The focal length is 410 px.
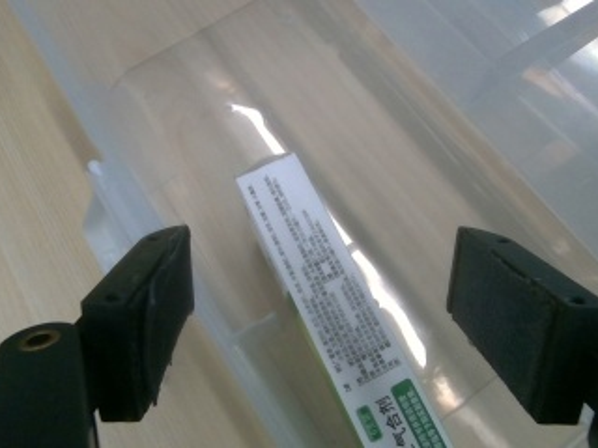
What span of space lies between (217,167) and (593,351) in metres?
0.229

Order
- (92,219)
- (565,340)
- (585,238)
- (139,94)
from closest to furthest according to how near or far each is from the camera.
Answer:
(565,340) → (92,219) → (585,238) → (139,94)

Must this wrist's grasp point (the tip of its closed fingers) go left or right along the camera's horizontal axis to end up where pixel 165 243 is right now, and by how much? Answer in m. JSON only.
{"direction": "left", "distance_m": 0.033}

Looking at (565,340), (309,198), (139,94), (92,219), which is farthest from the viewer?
(139,94)

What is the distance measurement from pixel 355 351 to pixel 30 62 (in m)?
0.312

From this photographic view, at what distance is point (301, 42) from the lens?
0.295m

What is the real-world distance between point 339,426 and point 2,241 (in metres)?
0.234

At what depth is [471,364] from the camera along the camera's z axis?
9.17 inches

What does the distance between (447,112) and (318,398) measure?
20.1cm

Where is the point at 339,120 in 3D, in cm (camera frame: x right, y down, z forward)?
(2.7, -7.0, 27.6)

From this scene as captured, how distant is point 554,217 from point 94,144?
303mm

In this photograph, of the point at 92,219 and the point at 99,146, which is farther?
the point at 99,146

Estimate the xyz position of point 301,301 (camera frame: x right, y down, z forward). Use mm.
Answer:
(1, 28, 147)

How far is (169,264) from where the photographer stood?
0.081 metres

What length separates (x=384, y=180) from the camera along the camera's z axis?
26.4 centimetres

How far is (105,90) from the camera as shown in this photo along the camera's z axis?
0.284 m

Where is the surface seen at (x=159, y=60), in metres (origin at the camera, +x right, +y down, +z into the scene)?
(-0.102, -0.119, 0.291)

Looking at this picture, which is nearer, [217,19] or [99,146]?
[99,146]

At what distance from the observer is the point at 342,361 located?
0.141m

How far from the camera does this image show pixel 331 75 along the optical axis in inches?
11.28

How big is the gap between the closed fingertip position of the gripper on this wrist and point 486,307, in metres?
0.045

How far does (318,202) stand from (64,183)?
194mm

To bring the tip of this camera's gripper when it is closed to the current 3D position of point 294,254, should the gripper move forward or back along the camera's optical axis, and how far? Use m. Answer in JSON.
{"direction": "forward", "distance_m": 0.039}

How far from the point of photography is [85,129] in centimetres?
27.5

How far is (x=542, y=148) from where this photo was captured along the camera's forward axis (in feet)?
0.891

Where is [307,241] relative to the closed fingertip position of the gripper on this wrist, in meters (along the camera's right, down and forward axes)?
(-0.001, 0.000, 0.040)

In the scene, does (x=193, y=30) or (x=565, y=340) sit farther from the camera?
(x=193, y=30)
